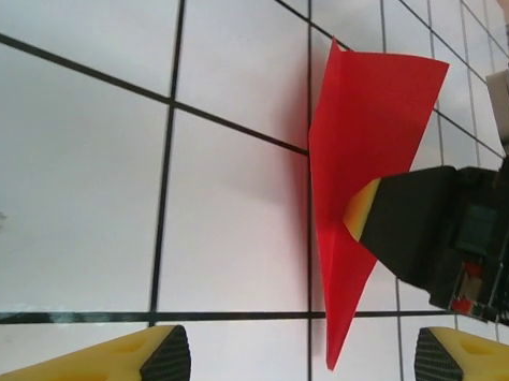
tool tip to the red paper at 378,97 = 7.3 in
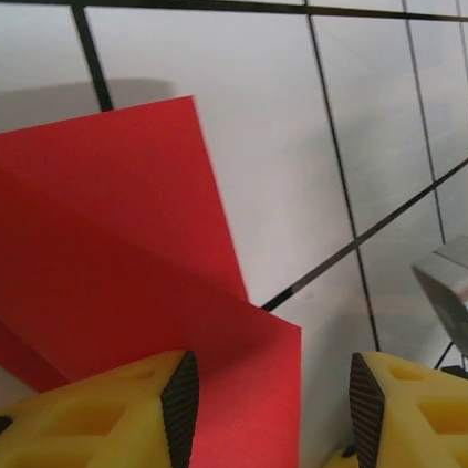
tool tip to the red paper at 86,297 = 1.7 in
